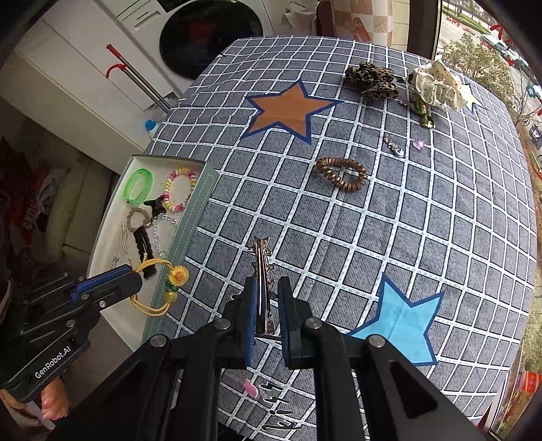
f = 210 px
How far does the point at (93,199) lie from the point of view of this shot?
98.8 centimetres

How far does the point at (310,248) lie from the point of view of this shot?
22.1 centimetres

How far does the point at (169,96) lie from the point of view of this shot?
93.2 centimetres

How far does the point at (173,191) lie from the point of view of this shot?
29.8 centimetres

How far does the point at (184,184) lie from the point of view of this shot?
29.5 centimetres

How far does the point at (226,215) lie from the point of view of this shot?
26.4 centimetres

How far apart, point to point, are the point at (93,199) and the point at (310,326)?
146.7 centimetres

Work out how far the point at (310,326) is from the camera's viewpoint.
7.8 centimetres

